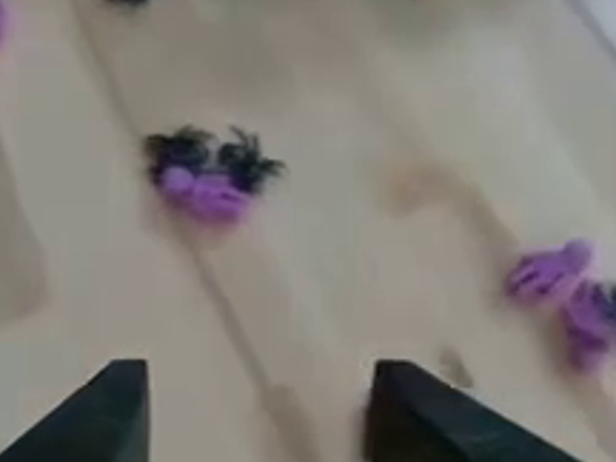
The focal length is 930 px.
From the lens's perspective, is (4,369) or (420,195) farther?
(420,195)

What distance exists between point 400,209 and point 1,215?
162 mm

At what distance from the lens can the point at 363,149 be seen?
15.63 inches

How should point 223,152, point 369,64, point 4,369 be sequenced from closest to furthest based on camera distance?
point 4,369, point 223,152, point 369,64

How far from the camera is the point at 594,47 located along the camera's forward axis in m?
0.434

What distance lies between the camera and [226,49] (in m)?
0.413

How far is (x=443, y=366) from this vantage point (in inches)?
14.07

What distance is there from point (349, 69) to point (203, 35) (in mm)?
66

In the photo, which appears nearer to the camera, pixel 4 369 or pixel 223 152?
pixel 4 369

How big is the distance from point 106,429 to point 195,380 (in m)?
0.263

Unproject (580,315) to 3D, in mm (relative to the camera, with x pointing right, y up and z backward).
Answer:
(101, -32, -363)

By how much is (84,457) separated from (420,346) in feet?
0.954

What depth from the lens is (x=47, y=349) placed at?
1.120 feet

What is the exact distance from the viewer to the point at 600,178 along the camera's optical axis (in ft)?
1.321

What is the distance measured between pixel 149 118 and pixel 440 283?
0.138 metres

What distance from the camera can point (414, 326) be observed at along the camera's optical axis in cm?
36.3

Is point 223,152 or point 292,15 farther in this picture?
point 292,15

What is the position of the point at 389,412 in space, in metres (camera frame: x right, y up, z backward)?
(0.009, -0.020, -0.102)

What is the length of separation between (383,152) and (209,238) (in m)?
0.083

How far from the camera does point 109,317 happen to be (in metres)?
0.350

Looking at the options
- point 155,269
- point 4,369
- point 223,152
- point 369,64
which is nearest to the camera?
point 4,369

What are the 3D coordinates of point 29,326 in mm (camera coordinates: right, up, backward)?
(-106, -36, -345)

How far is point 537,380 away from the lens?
0.359 meters
